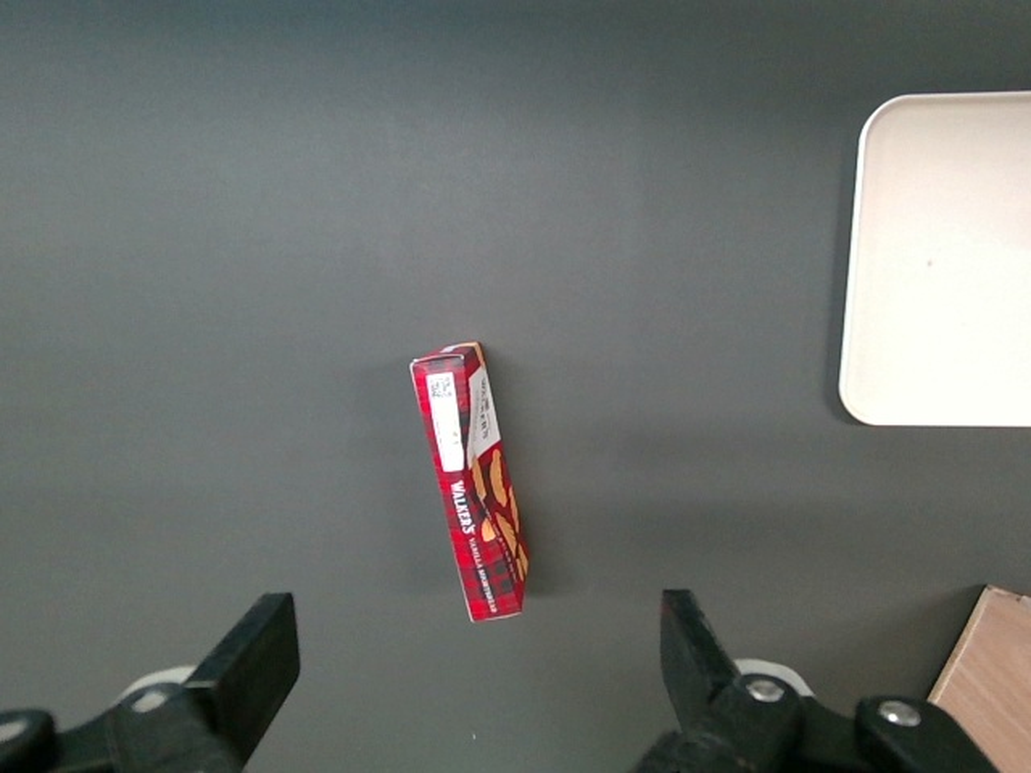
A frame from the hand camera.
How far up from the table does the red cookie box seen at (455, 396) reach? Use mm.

100 mm

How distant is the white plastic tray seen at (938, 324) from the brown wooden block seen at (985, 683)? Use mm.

303 mm

